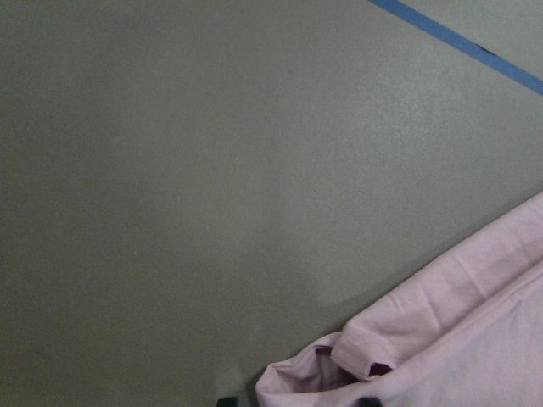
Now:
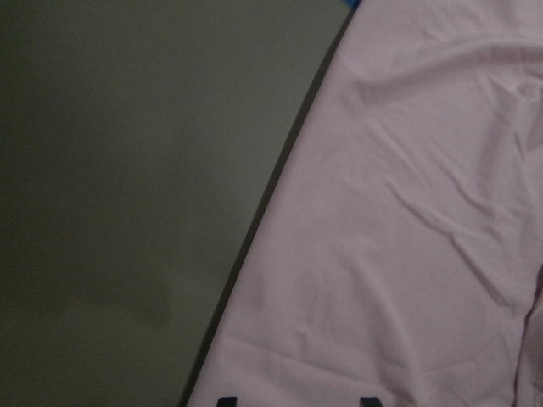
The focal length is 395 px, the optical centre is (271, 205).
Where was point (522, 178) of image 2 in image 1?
out of view
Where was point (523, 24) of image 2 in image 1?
out of view
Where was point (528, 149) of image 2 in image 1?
out of view
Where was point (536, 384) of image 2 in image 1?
out of view
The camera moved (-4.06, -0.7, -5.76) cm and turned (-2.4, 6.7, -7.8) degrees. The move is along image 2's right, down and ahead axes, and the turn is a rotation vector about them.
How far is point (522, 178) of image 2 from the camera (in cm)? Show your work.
In image 1: out of view, so can't triangulate
Depth by eye ≈ 31.2 cm
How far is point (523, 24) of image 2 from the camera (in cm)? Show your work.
In image 1: out of view, so can't triangulate
Depth by eye ≈ 33.6 cm
